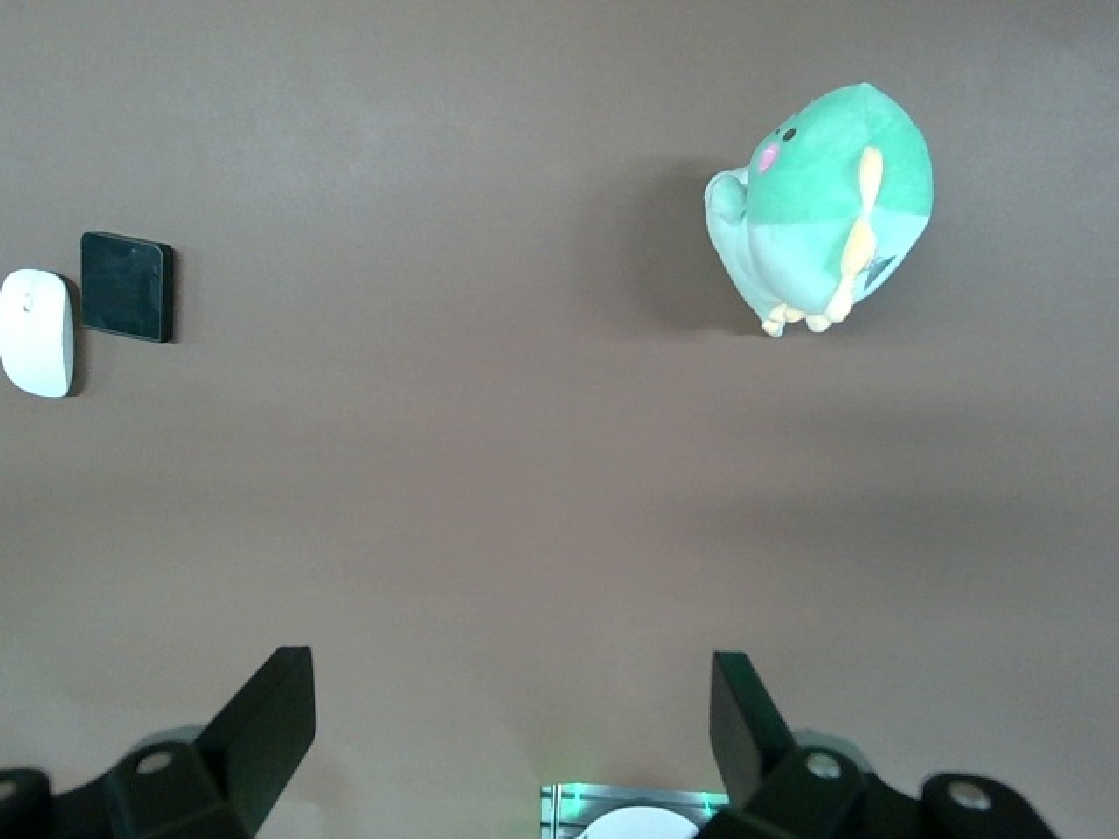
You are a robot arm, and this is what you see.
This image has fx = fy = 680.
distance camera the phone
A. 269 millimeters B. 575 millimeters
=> B
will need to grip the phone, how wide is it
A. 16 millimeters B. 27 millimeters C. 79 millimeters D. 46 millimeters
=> C
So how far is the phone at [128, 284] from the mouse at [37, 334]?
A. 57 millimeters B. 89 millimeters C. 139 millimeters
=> B
